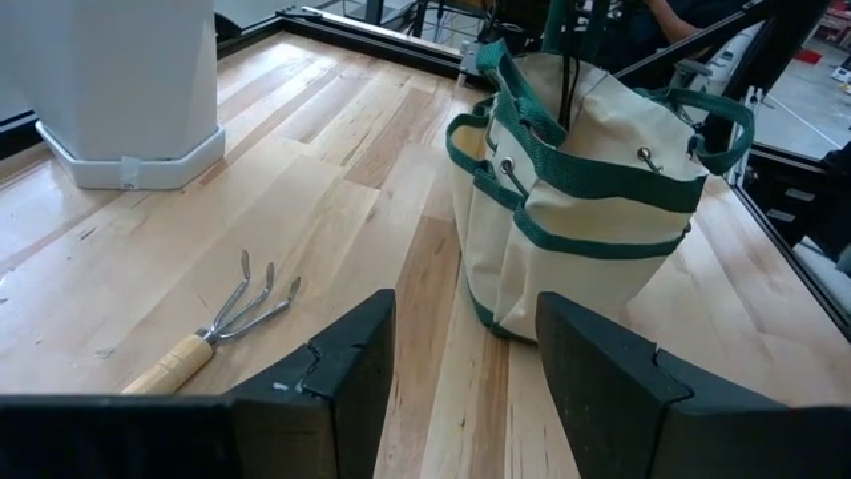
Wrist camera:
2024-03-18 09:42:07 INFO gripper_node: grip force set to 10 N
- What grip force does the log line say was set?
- The grip force was set to 10 N.
- tcp to the rake at (218, 326) along the approach axis, how far
- Approx. 120 millimeters.
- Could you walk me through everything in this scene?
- A wooden tabletop holds a cream canvas bag with green trim and handles, a small three-pronged hand rake with a wooden handle, and a white angular object near the back. Two dark gripper fingers reach in from the bottom edge. Behind the table there is a black frame and a cluttered workspace, with part of a person's arm showing.
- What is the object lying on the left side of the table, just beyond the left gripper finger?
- It is a small hand rake with three metal prongs and a wooden handle.
- Estimate the sideways and vertical offset of the rake at (218, 326) from the gripper's line of sight.
- Left by 132 millimeters and down by 75 millimeters.
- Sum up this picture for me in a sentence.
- A robot gripper is positioned over a wooden table with a canvas tote bag and a small gardening tool on it.
